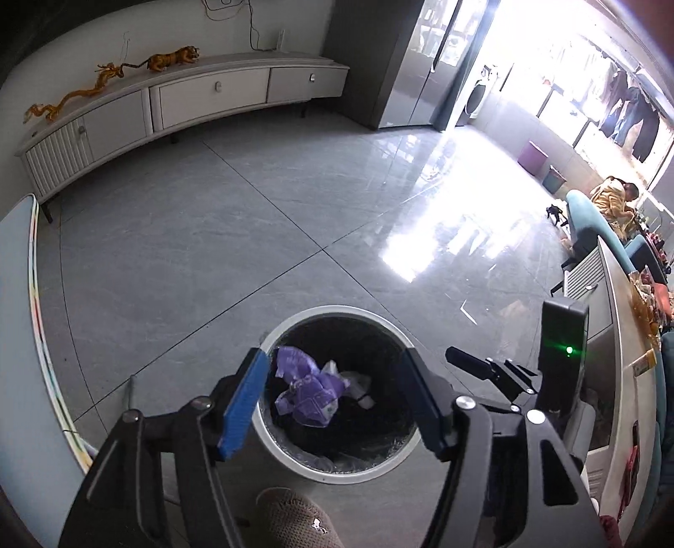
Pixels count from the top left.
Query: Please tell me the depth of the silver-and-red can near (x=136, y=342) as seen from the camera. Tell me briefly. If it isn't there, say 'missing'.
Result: missing
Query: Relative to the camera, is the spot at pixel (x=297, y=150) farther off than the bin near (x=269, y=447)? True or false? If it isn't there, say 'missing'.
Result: true
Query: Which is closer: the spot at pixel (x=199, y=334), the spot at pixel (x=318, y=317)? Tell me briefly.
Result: It's the spot at pixel (x=318, y=317).
